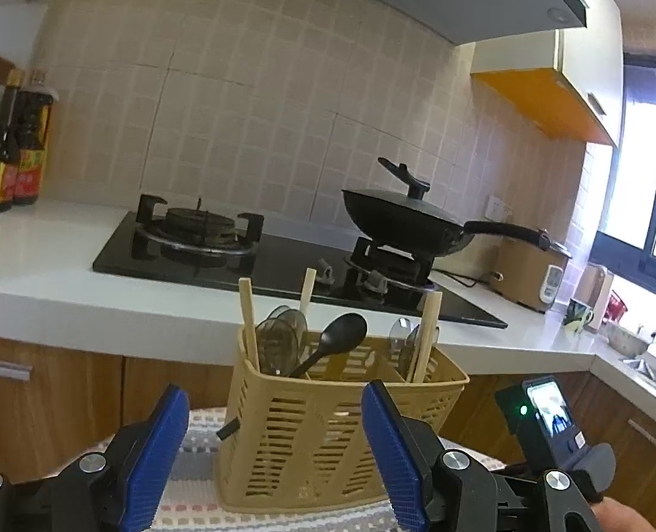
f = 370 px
What's the distance to the rice cooker at [529, 275] from the camera position? 107 cm from the camera.
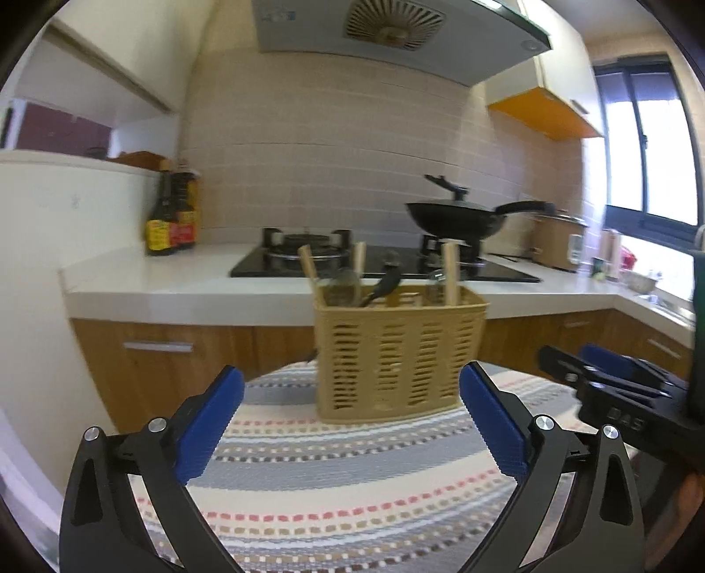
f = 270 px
What's the distance to the white counter at [176, 273] from the camera position? 44 cm from the camera.
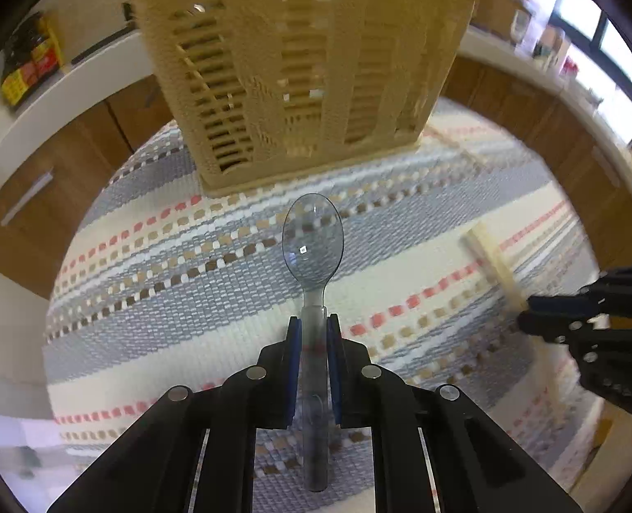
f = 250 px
What's the distance to the tan slotted plastic utensil basket at [298, 84] from the camera position? 10 cm from the camera.
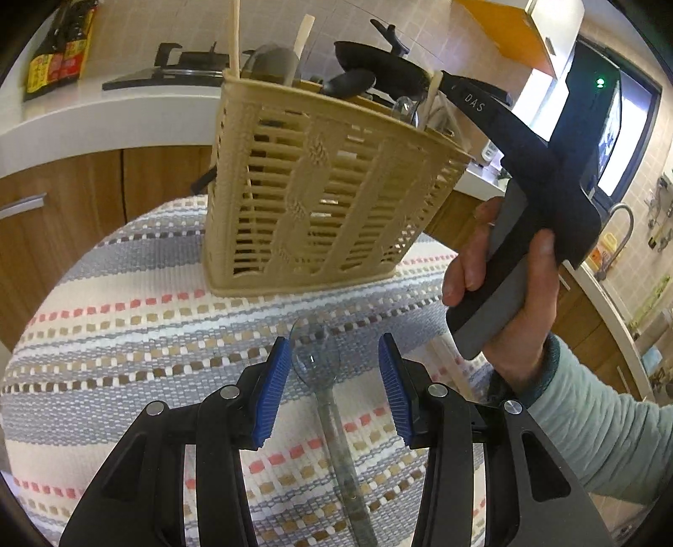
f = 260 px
What's the distance to the striped woven mat at [125, 336] from the camera position? 13 cm from the camera.
